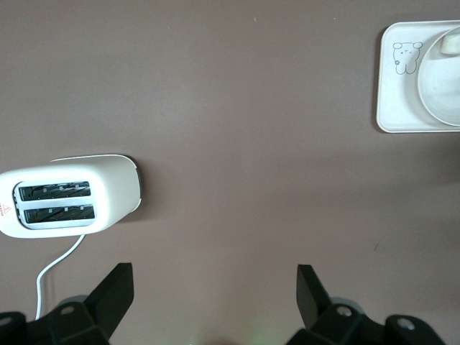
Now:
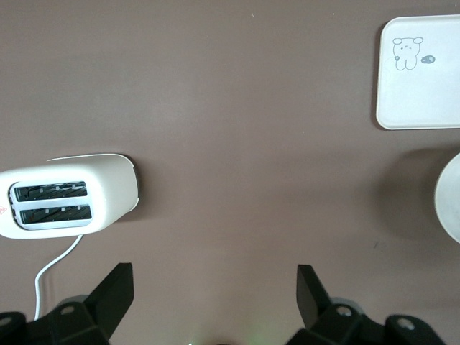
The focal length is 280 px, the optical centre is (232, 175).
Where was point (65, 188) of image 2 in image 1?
[68, 188]
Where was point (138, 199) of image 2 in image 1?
[140, 200]
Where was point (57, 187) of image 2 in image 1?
[61, 187]
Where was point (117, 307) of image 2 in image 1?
on the gripper
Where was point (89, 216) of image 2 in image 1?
[92, 216]
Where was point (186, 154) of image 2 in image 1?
[188, 156]
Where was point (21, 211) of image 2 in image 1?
[25, 211]
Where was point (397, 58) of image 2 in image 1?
[397, 62]
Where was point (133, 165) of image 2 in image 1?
[136, 166]
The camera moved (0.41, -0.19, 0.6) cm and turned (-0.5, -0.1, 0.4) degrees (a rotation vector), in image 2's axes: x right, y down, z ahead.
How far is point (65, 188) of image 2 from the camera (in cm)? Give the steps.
Match in image 1: (68, 188)
Lens distortion: small
Without the rotation = (68, 188) rotated by (0.5, 0.1, -0.4) degrees = (69, 187)
Shift in x = 69 - 65 = 4 px, too small to triangulate
Estimated depth ≈ 49.9 cm
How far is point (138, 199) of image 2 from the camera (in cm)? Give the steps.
Match in image 1: (140, 200)
Lens distortion: small
Without the rotation = (140, 200) rotated by (0.5, 0.1, -0.4) degrees = (141, 198)
Shift in x = 141 - 138 = 3 px, too small to triangulate
Estimated depth ≈ 63.2 cm
